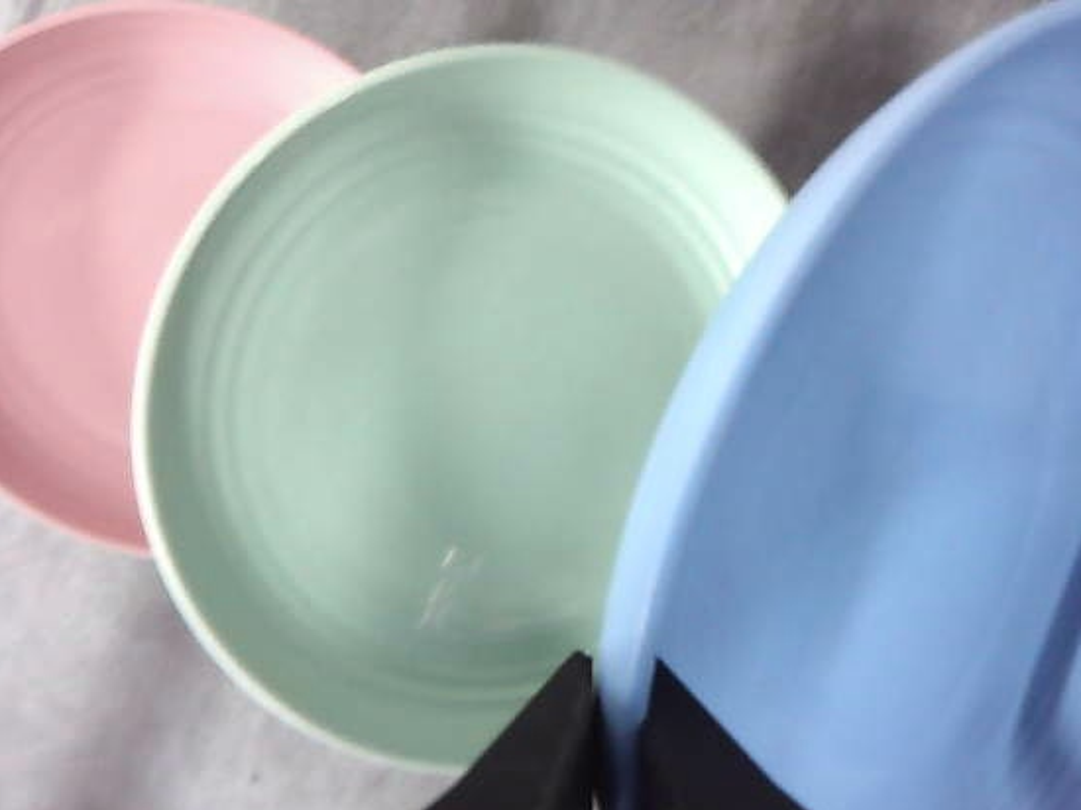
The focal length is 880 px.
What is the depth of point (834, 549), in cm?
15.5
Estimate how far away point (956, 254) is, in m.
0.14
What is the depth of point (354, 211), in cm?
22.7
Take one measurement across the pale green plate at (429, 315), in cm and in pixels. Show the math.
Real size ≈ 18.1 cm
Edges: (273, 707), (556, 49)
Size in pixels = √((556 - 273)² + (707 - 49)²) = 716 px
